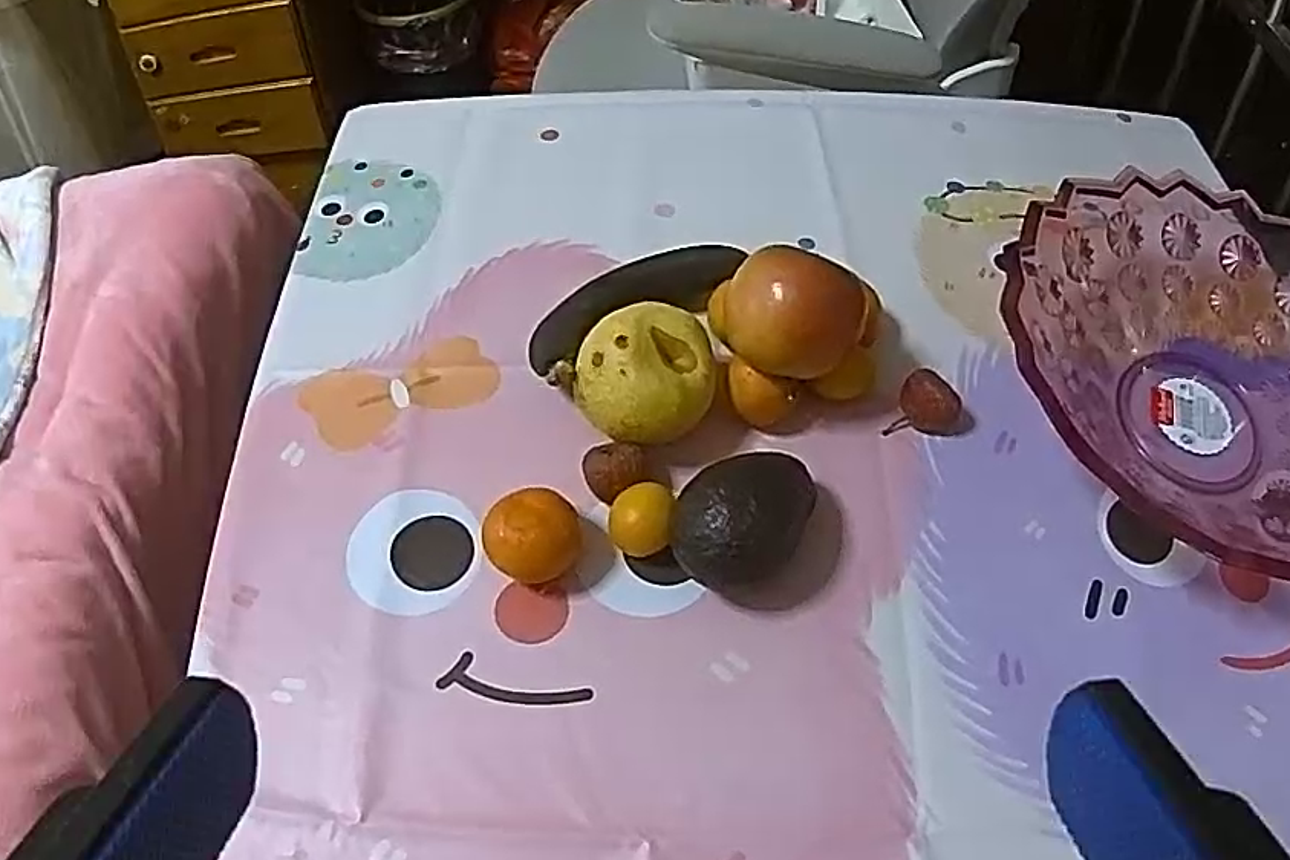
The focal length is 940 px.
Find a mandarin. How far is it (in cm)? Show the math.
Pixel: (530, 536)
Endpoints: (482, 537), (583, 537)
Size in the image = 583 - 482 = 101 px
Physical size: about 4.5 cm
Depth = focal length * physical size / size in the image = 940 * 4.5 / 101 = 41.9 cm
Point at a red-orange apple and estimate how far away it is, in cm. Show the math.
Pixel: (798, 306)
Endpoints: (729, 280), (854, 348)
Size in the image = sqrt((854 - 729)^2 + (348 - 280)^2) = 142 px
Physical size: about 6.8 cm
Depth = focal length * physical size / size in the image = 940 * 6.8 / 142 = 45.0 cm
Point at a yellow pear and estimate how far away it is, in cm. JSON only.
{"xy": [645, 372], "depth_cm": 43.1}
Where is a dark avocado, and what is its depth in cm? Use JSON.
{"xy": [744, 517], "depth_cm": 39.9}
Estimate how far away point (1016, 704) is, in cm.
38.9
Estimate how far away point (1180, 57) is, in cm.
82.3
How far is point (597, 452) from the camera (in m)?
0.45
